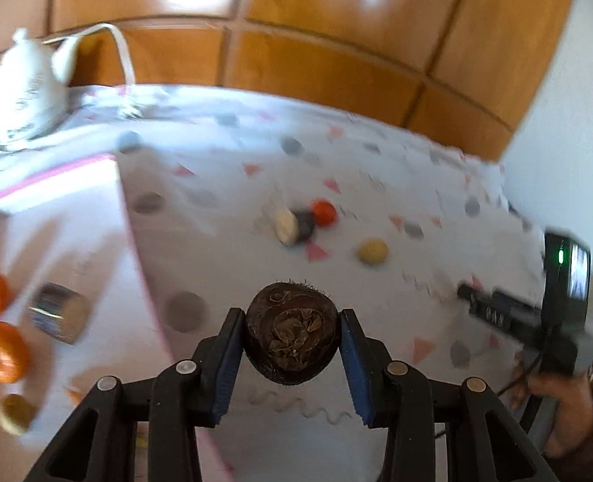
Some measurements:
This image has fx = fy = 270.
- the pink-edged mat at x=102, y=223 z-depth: 19.9 cm
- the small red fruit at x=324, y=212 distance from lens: 27.3 cm
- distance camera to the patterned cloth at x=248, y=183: 30.0 cm
